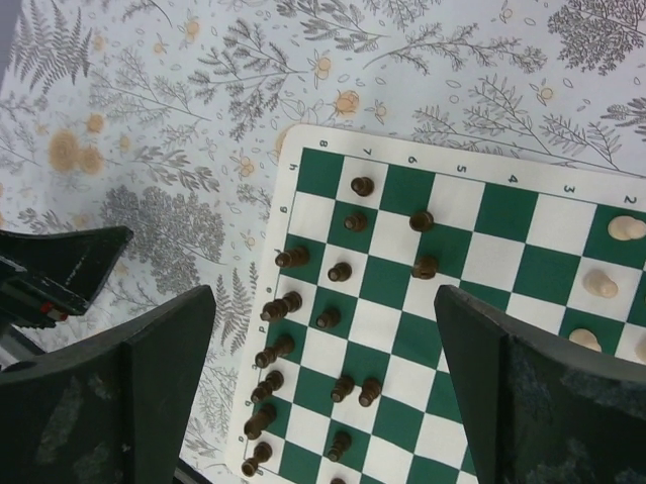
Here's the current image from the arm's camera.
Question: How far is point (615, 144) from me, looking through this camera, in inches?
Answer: Approximately 10.3 inches.

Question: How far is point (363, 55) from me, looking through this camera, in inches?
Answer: Approximately 12.5 inches.

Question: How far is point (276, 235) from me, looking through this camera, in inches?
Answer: Approximately 13.8 inches.

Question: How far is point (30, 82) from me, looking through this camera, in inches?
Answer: Approximately 17.5 inches.

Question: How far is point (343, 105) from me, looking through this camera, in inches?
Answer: Approximately 12.8 inches.

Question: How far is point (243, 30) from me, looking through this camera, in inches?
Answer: Approximately 13.8 inches.

